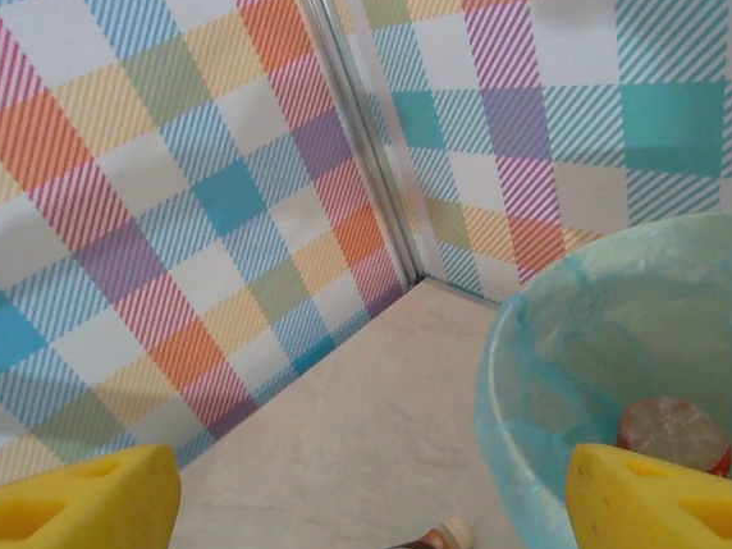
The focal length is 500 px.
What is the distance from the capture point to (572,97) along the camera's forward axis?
1.697 ft

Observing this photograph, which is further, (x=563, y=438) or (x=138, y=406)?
(x=138, y=406)

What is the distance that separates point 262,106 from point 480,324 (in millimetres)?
459

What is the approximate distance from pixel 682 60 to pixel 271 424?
2.166 feet

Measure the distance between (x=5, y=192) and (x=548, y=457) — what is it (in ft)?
2.089

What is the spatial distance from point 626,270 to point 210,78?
0.574 m

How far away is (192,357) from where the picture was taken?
0.768m

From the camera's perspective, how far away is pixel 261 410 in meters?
0.786

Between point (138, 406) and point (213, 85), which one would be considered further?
point (138, 406)

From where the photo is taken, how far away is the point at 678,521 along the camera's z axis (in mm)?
63

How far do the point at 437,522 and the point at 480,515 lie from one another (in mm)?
48

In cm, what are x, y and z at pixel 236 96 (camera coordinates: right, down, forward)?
(-18.2, -24.9, 70.5)

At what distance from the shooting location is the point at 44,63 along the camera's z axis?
57.1cm

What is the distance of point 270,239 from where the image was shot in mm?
793

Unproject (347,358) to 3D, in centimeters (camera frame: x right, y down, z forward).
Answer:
(-3.0, 13.7, 81.5)

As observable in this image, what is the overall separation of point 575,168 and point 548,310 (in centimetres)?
28.2

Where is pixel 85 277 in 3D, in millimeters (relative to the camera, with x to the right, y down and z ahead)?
(-366, 3, 650)

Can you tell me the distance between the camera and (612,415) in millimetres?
366

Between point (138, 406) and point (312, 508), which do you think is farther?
point (138, 406)

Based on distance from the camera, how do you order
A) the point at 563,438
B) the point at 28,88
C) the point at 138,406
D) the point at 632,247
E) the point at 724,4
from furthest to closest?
the point at 138,406 > the point at 28,88 > the point at 724,4 > the point at 632,247 > the point at 563,438

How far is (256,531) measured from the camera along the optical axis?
1.989 feet

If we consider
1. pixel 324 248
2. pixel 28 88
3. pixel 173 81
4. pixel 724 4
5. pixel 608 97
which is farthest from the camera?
pixel 324 248

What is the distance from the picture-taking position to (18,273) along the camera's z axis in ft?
1.990
